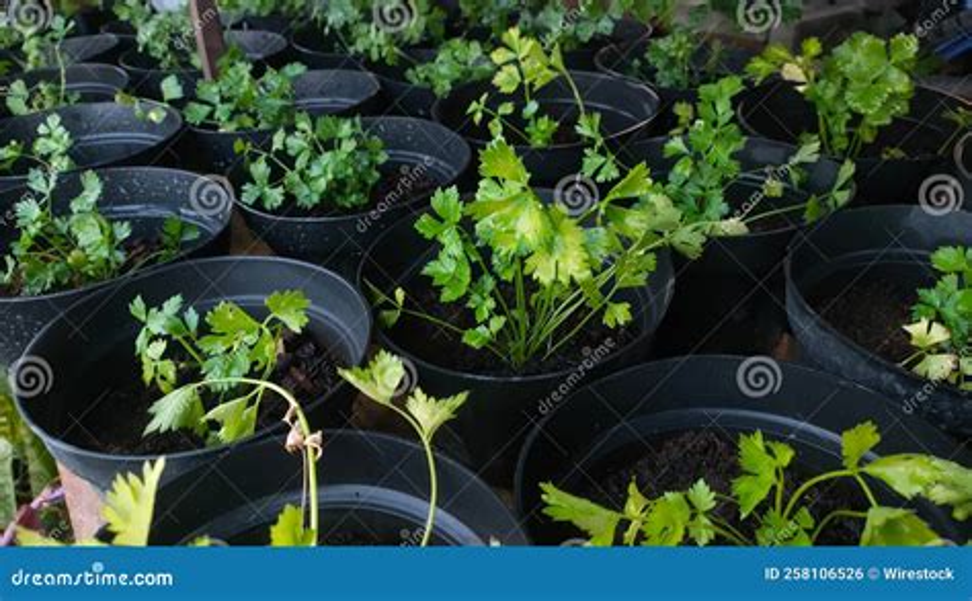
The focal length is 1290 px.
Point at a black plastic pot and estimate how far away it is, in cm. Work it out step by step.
Pixel: (345, 489)
Edge pixels: (160, 493), (501, 501)
Apparent span = sqrt((501 - 160)^2 + (501 - 493)^2) = 341 px
True span ≈ 22.0 cm
Distance from the camera = focal length * true span / apparent span = 1290 * 22.0 / 341 = 83.2 cm
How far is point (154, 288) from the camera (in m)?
1.005
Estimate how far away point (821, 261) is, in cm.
103.6
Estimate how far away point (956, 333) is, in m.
0.923
